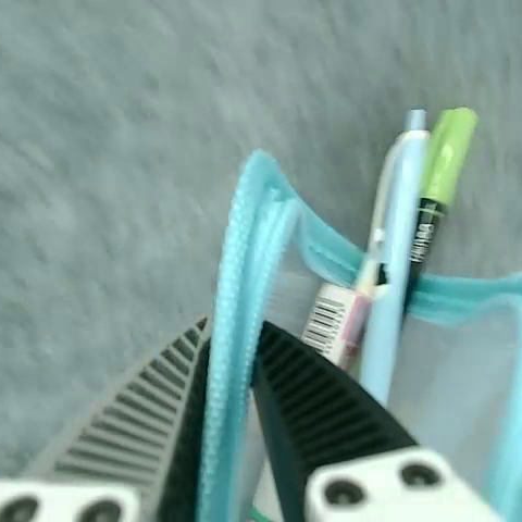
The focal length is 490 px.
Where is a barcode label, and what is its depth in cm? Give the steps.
Location: (322, 328)
Endpoints: (309, 320), (339, 331)
Span in the image = √((339 − 309)² + (331 − 320)²) = 32 px
Physical span ≈ 1.0 cm
Depth = focal length × physical span / span in the image = 490 × 1.0 / 32 = 15.3 cm
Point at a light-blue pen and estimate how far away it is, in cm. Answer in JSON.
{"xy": [383, 331], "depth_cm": 15.8}
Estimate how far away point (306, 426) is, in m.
0.093
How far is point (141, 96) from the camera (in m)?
0.157
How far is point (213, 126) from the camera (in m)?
0.163
